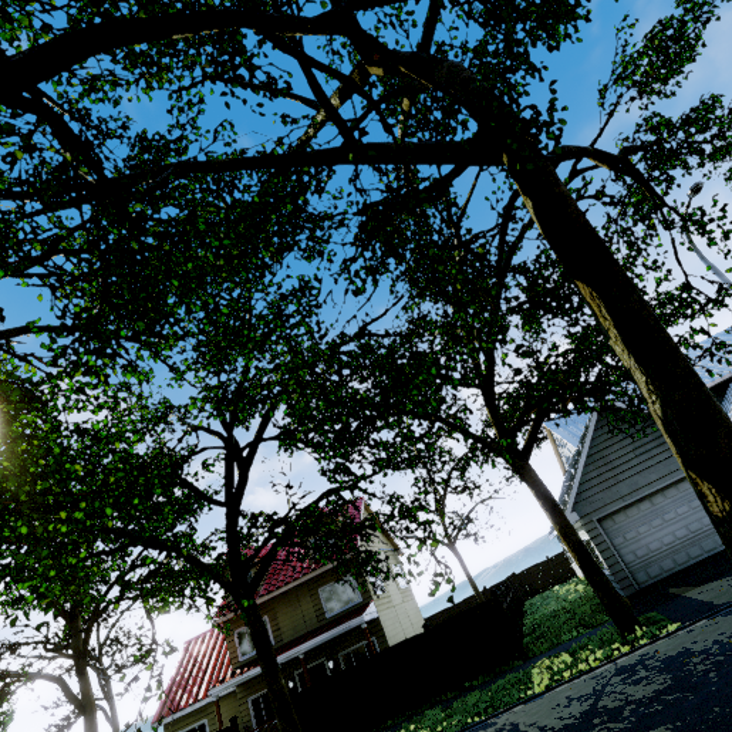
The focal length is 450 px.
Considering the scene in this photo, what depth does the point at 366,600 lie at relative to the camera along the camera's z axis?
22.5m

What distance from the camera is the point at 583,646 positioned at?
13.3m

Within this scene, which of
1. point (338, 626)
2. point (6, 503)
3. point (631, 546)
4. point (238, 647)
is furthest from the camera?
point (238, 647)

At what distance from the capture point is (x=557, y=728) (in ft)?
28.5

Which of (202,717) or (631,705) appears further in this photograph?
(202,717)

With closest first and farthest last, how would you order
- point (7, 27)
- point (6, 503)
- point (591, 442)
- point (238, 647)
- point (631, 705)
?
point (631, 705), point (6, 503), point (7, 27), point (591, 442), point (238, 647)

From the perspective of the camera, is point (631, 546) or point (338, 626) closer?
point (631, 546)

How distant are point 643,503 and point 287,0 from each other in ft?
58.2

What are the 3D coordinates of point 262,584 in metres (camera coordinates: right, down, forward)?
(-5.41, 11.54, 24.65)

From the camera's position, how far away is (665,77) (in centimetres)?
1523

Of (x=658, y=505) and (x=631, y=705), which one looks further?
(x=658, y=505)

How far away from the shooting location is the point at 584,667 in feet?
38.2

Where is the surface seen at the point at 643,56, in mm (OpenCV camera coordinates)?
(8991, -10045, 14039)

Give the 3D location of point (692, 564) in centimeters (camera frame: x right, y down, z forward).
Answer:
(1087, 658, 1460)

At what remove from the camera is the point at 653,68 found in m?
13.3

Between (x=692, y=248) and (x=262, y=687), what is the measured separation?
2667cm

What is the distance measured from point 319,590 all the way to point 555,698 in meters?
15.0

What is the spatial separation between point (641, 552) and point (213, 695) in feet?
63.7

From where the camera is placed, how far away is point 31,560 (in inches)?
311

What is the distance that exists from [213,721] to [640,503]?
2304cm

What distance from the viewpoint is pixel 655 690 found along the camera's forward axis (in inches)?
320

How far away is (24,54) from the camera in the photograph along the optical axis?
10.7 ft

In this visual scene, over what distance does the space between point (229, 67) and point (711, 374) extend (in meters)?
12.1
